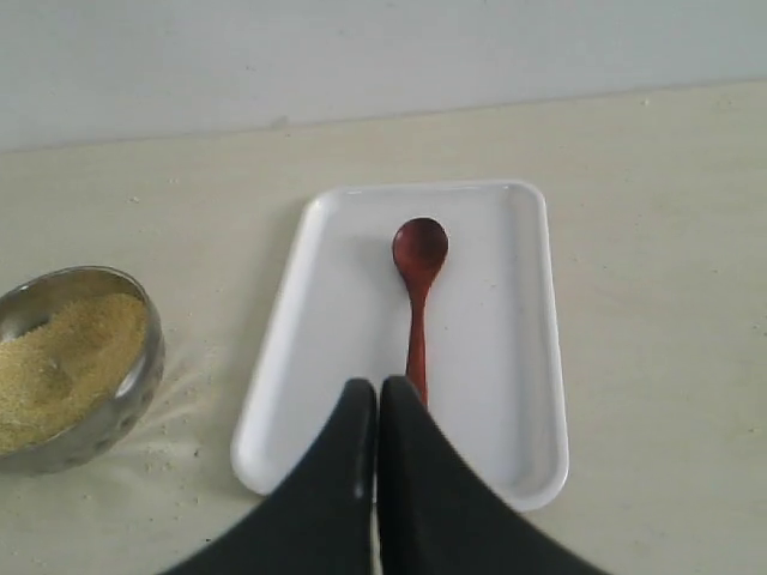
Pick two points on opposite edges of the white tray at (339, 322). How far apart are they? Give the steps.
True span ≈ 19.8 cm
Opposite edges: (263, 345), (557, 345)
Span in the image = 557 − 263 = 294 px
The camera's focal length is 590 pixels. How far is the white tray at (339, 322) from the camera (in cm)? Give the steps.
Depth = focal length × true span ÷ span in the image = 590 × 19.8 ÷ 294 = 39.7 cm
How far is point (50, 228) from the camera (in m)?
0.564
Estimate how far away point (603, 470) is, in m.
0.327
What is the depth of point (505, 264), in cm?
44.0
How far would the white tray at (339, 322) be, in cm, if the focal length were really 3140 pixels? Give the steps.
Depth = focal length × true span ÷ span in the image = 3140 × 19.8 ÷ 294 = 211.5 cm
